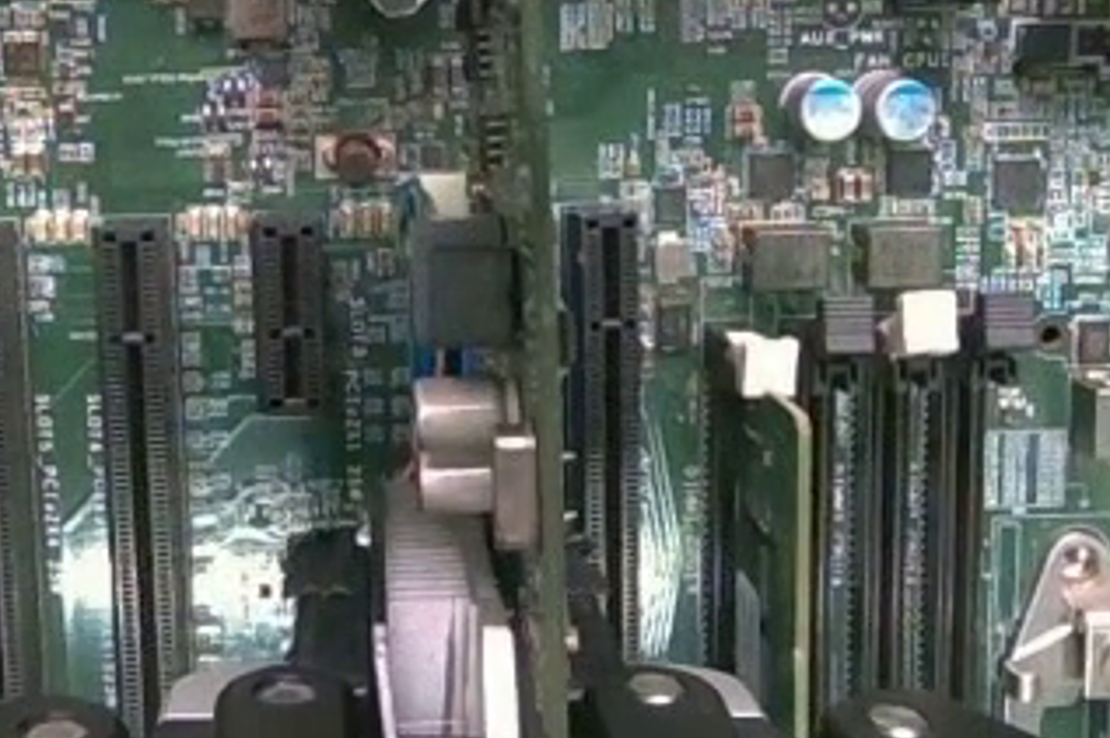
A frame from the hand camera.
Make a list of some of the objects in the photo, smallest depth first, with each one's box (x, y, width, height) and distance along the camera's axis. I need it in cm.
- black expansion slot: [560, 206, 84, 452]; 17.8 cm
- cylindrical capacitor: [781, 70, 80, 73]; 17.8 cm
- cylindrical capacitor: [854, 70, 84, 73]; 17.8 cm
- black expansion slot: [249, 213, 80, 200]; 17.9 cm
- black expansion slot: [95, 217, 98, 518]; 18.1 cm

